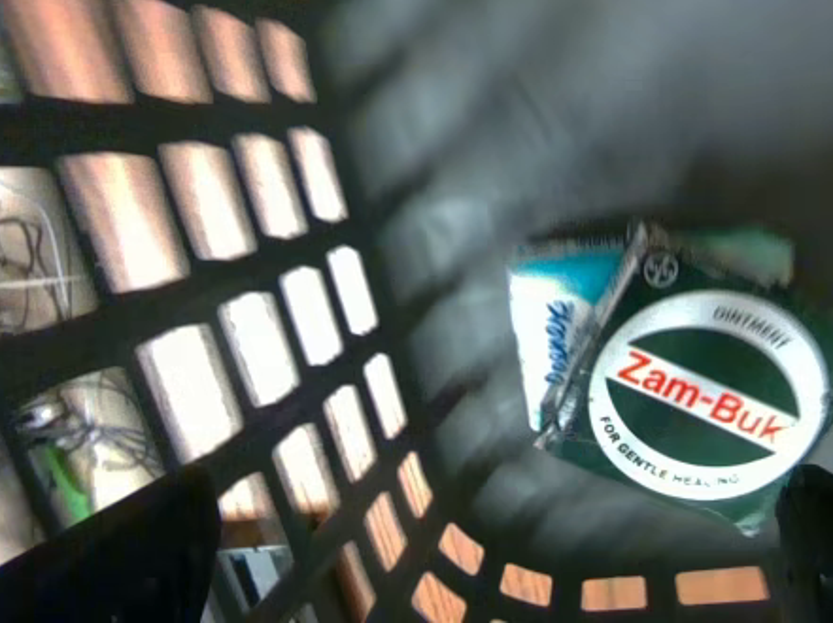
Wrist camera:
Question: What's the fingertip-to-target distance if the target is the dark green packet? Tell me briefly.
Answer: Around 0.077 m to the dark green packet.

